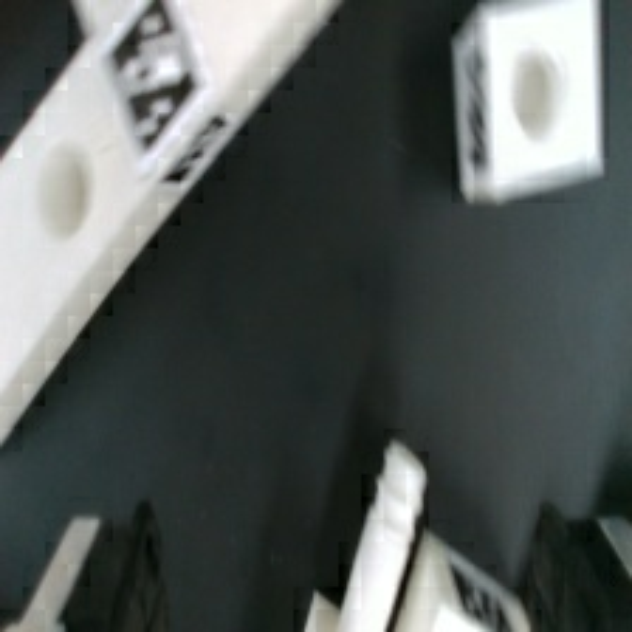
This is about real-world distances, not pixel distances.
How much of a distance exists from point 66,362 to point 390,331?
12.0cm

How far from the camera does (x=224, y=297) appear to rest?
0.530ft

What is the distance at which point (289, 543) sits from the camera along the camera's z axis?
0.168 m

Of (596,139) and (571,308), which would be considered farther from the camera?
(571,308)

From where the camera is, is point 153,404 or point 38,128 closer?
point 38,128

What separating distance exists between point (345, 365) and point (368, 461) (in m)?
0.022

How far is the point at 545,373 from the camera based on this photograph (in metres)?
0.160

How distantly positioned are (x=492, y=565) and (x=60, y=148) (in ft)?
0.539

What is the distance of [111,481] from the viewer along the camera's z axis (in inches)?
6.61

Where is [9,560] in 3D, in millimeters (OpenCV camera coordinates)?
(-120, 54, 172)

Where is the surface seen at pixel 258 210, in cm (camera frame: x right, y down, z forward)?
(-2.2, -2.0, 15.9)

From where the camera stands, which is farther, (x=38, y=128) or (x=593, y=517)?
(x=593, y=517)

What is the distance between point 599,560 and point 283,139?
118mm

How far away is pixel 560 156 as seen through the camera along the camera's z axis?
4.92 inches

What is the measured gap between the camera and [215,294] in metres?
0.161

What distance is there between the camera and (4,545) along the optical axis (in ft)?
0.563

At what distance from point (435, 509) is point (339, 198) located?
0.241 ft

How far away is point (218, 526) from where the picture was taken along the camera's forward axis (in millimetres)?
168

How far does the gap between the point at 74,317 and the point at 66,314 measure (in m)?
0.011

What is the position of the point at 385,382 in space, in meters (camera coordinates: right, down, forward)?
(0.024, 0.015, 0.162)

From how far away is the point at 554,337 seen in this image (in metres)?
0.159
